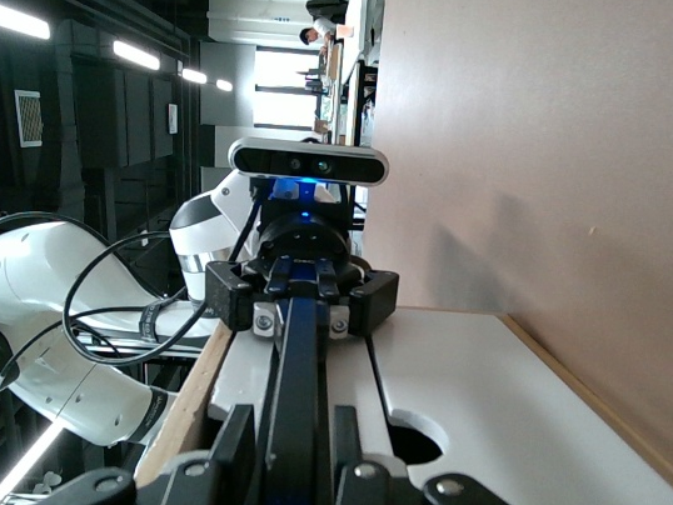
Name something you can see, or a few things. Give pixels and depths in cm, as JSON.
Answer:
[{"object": "bar", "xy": [295, 381], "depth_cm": 16.1}]

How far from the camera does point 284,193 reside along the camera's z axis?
0.318m

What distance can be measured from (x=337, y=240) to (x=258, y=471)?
170 millimetres

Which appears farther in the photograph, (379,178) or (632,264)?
(379,178)

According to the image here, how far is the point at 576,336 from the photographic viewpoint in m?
0.277

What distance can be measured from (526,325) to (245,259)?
20.2 cm

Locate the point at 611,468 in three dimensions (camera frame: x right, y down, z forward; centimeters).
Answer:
(10.7, 8.4, 18.8)

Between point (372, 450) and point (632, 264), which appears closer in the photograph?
point (372, 450)

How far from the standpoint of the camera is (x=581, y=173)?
0.931 feet

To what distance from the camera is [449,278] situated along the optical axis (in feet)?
1.723

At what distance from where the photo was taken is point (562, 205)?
0.302 meters

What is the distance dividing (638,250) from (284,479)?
19.9 centimetres

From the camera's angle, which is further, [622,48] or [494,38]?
[494,38]

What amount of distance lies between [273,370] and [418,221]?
492mm

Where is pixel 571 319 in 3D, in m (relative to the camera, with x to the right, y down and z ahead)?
(0.137, 0.039, 0.284)

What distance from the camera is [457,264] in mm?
503

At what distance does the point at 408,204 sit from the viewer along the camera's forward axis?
0.769 m

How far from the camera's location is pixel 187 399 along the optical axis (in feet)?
0.696
